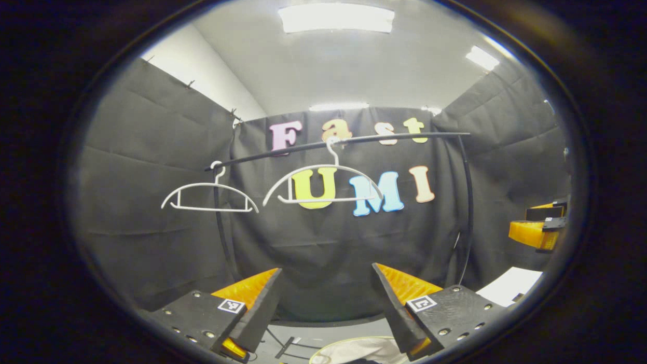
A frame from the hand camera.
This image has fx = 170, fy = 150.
Question: How far from the spot at pixel [345, 82] is the spot at pixel [394, 225]? I need it in mm. Leave out the unit.
Answer: 2606

Question: Tell which is farther away: the spot at pixel [394, 225] or the spot at pixel [345, 82].
Answer: spot at pixel [345, 82]

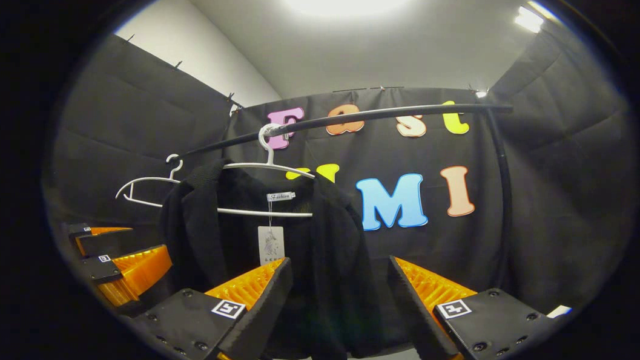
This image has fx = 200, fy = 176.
Question: How far from the spot at pixel [227, 175] is the spot at pixel [279, 134]? I need it in mm. Leave out the unit.
Answer: 135

Question: Tell which is farther away: the spot at pixel [227, 175] or the spot at pixel [384, 54].
Answer: spot at pixel [384, 54]

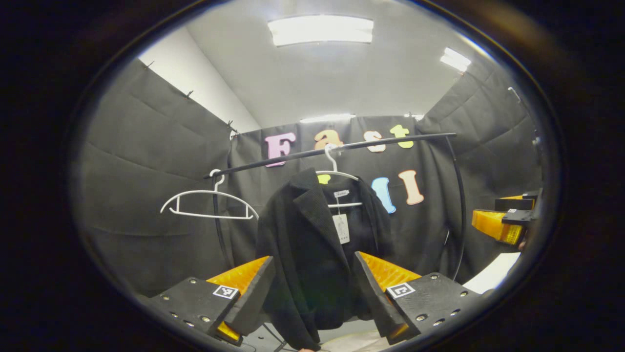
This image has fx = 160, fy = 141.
Question: How far from the spot at pixel [269, 175] is the spot at pixel [322, 262]? I need it in mm. Leave out the unit.
Answer: 1075

Question: Tell which is farther away: the spot at pixel [400, 96] or the spot at pixel [308, 141].
Answer: spot at pixel [400, 96]

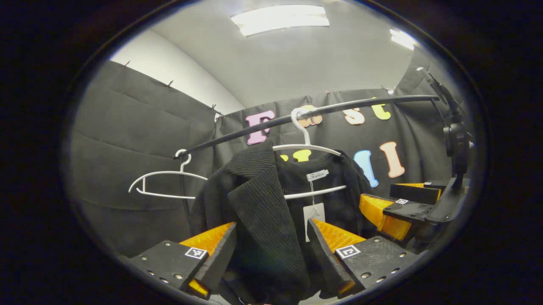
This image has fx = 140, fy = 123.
Question: How far from the spot at pixel [294, 77] is the spot at pixel [217, 68]? I need it in mm. Leave out the unit.
Answer: 1551

Question: Tell which is farther away: the spot at pixel [233, 195] or the spot at pixel [237, 57].
Answer: spot at pixel [237, 57]

